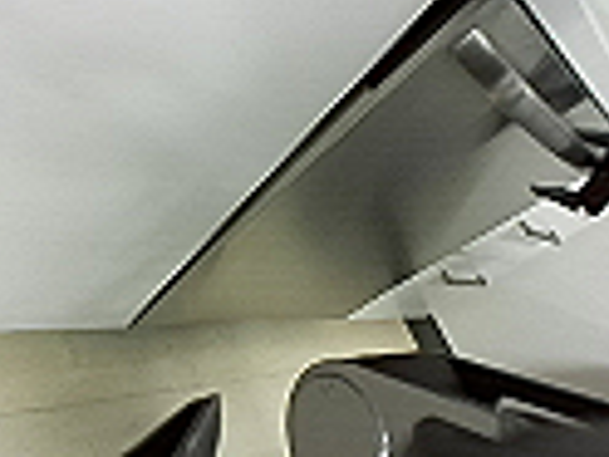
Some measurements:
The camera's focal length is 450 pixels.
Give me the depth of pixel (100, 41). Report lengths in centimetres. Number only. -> 33.3
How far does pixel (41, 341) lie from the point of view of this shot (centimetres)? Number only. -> 77.8
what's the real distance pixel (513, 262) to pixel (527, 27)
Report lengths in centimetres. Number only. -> 100.9
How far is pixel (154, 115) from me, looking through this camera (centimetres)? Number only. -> 40.7
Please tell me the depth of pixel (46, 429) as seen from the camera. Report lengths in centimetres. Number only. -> 71.9
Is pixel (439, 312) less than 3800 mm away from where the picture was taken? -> Yes.
